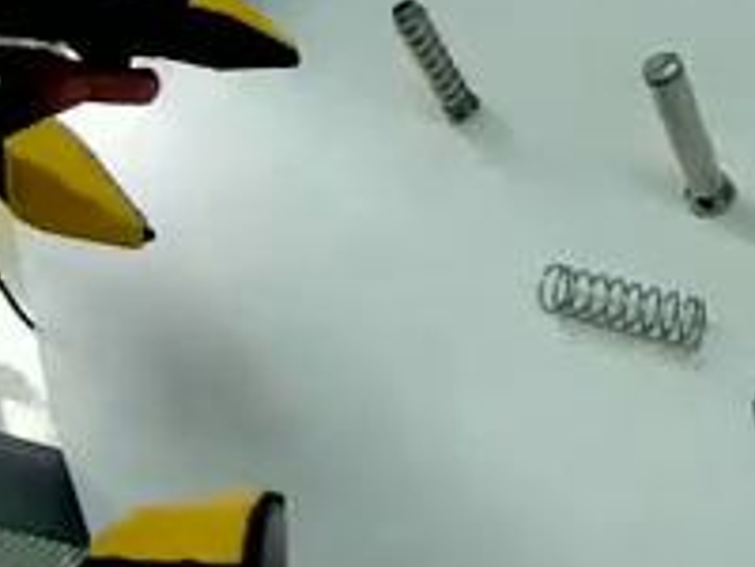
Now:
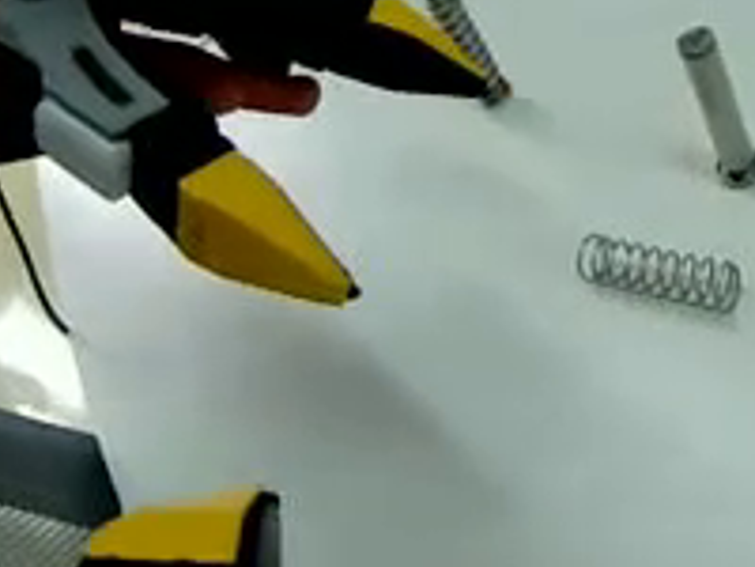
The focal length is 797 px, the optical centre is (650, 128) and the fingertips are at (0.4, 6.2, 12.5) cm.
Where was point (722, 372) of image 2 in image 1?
[686, 412]
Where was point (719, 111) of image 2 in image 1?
[686, 137]
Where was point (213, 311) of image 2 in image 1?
[180, 323]
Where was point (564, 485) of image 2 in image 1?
[531, 516]
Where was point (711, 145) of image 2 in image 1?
[679, 171]
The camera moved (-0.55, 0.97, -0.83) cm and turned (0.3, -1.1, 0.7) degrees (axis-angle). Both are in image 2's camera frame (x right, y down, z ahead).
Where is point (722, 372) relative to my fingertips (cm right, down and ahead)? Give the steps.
Match in image 1: (686, 412)
Lens distortion: too large to triangulate
Estimated depth ≈ 21.3 cm
Right of the camera ≈ 2.0 cm
Down from the camera ≈ 6.7 cm
Offset = (right, down, depth) − fingertips = (2.0, 6.7, 21.3) − (0.4, 6.2, 12.5) = (1.6, 0.5, 8.8) cm
Between the fingers? no
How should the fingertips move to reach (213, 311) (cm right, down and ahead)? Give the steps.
Match in image 1: (180, 323)
Lens distortion: too large to triangulate
Estimated depth ≈ 30.4 cm
Right of the camera ≈ -19.1 cm
Down from the camera ≈ 8.0 cm
Offset = (right, down, depth) − fingertips = (-19.1, 8.0, 30.4) − (0.4, 6.2, 12.5) = (-19.5, 1.8, 17.9) cm
Between the fingers? no
